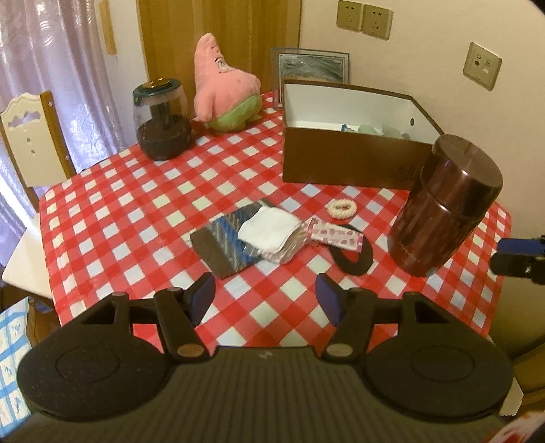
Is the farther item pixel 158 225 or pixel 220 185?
pixel 220 185

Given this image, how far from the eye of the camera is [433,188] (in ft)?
0.85

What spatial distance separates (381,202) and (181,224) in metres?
0.36

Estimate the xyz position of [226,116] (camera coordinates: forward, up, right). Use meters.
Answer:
(0.526, 0.222, -0.091)

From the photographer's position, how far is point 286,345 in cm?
28.2

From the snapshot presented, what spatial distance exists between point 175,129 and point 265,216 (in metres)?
0.28

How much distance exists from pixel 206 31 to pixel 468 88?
645 mm

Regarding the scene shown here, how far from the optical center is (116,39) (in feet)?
1.84

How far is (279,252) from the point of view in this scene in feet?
1.12

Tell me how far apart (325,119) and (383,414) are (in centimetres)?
66.1

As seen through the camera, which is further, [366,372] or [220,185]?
[220,185]

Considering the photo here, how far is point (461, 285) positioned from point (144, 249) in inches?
20.37

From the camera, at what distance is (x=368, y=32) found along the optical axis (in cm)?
51.7

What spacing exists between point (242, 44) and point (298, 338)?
0.69 metres

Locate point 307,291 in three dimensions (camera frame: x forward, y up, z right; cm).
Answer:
(33.4, -10.0, 5.3)

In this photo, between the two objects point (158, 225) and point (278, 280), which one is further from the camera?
point (158, 225)

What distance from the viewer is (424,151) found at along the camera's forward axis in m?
0.39

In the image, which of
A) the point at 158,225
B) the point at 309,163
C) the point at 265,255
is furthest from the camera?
the point at 309,163

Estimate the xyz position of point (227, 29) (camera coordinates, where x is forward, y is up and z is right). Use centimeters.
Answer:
(51.7, 48.0, -10.4)

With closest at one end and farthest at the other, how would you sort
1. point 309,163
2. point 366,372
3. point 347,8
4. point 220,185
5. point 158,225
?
point 366,372 → point 158,225 → point 309,163 → point 220,185 → point 347,8

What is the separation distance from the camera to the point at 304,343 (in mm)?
284

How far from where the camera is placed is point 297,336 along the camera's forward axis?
0.955 feet

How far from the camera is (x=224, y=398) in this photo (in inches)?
1.69
